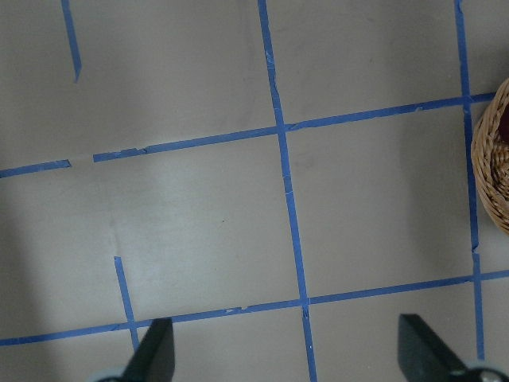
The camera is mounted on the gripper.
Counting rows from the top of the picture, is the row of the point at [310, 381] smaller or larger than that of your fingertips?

Larger.

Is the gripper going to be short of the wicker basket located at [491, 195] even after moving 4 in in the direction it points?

Yes.

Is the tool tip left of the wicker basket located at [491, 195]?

Yes.

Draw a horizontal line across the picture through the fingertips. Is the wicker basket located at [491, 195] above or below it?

Above.

